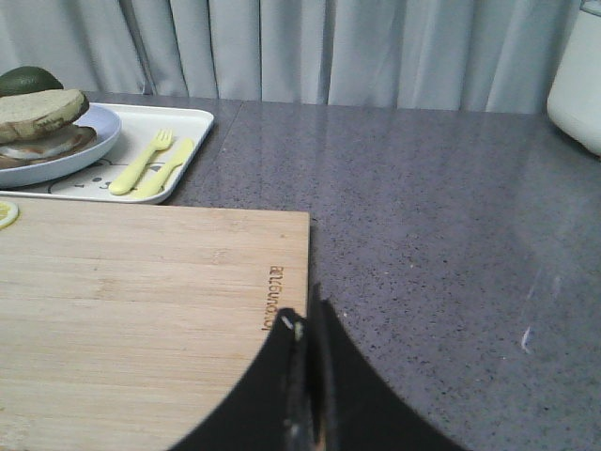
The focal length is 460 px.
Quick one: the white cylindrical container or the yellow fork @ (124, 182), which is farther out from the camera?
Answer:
the white cylindrical container
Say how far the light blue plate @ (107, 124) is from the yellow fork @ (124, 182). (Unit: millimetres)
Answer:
around 137 mm
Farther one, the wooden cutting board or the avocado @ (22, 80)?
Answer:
the avocado
